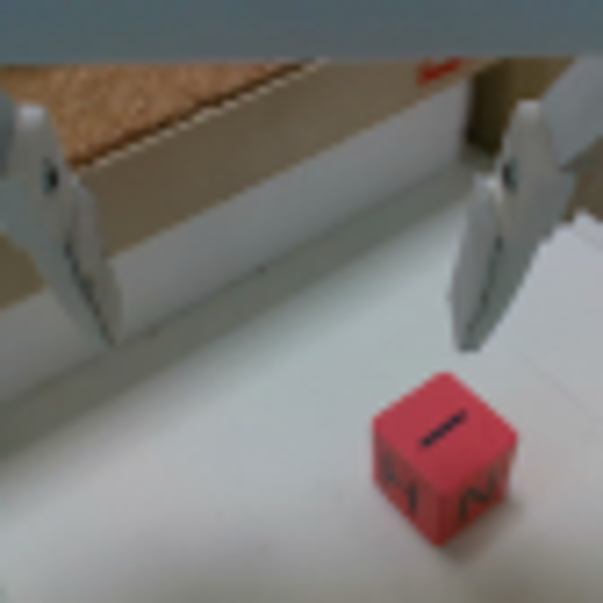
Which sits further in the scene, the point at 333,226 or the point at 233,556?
the point at 333,226

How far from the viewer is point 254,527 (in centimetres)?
26.0

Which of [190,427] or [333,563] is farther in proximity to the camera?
[190,427]

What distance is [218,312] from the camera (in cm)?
32.9

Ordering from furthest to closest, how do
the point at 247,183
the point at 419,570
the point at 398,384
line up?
the point at 398,384, the point at 247,183, the point at 419,570

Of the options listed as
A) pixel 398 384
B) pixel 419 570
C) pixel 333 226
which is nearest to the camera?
pixel 419 570

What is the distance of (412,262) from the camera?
343mm

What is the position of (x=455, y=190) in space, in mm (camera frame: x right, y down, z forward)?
(73, -56, 375)

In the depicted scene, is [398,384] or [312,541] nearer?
[312,541]

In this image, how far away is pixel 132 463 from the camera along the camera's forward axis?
0.918 ft

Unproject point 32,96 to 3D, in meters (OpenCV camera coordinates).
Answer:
(-0.088, -0.066, 0.243)

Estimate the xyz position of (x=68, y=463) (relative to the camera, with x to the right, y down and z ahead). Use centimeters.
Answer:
(-8.9, 6.0, 28.1)

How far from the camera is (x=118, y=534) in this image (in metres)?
0.261

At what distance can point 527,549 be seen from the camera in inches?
9.89

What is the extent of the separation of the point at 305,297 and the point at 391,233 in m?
0.057

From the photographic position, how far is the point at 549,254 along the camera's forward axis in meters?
0.343

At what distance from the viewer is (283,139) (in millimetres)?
270

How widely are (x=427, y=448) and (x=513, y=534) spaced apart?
48 millimetres

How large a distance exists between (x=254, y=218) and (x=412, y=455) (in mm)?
135

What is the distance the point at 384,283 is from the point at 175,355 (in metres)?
0.096

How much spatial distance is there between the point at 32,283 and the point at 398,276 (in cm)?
16.1

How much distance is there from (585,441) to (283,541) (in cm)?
11.5

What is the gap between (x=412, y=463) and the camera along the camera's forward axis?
9.22 inches
